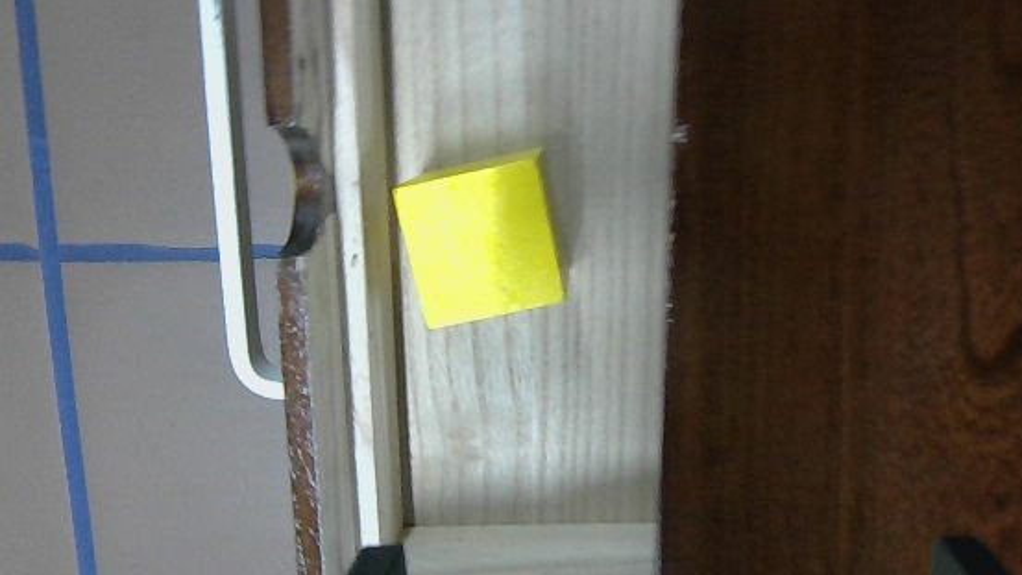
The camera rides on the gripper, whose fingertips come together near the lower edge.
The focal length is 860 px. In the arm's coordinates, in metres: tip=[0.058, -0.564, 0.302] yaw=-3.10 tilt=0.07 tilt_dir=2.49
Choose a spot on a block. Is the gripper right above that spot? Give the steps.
Block: pixel (477, 232)
Going straight down, the gripper lands at: (606, 323)
Error right in the image ≈ -0.046 m
Error up in the image ≈ 0.045 m
Image right, in the arm's axes = (cos(yaw), sin(yaw)) = (cos(-3.10), sin(-3.10)) = (-0.999, -0.042)
Image up, in the arm's axes = (-sin(yaw), cos(yaw)) = (0.042, -0.999)
Move = error right × image right + error up × image up = -0.046 × (-0.999, -0.042) + 0.045 × (0.042, -0.999) = (0.048, -0.043) m
Target = tip + move = (0.058, -0.564) + (0.048, -0.043) = (0.106, -0.607) m
Distance to move = √(0.048² + (-0.043)²) = 0.064 m
Lined up (within 0.02 m)? 0.064 ≥ 0.02, so no
